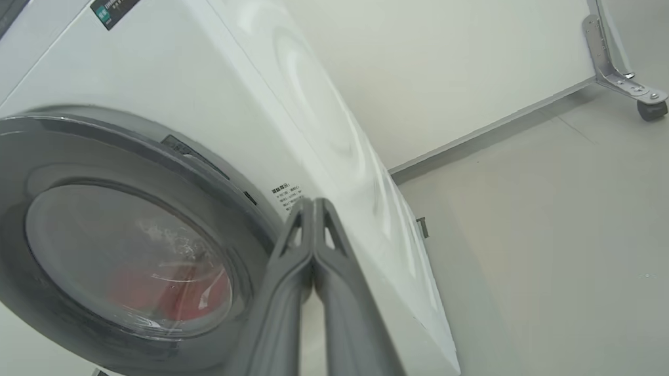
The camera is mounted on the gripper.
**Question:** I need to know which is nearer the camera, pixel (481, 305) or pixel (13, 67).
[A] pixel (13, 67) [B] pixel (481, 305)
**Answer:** A

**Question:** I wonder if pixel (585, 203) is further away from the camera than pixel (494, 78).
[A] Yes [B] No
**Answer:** B

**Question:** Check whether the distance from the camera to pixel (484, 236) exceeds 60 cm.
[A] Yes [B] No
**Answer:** A

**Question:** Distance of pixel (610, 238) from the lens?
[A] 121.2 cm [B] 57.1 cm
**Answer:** B

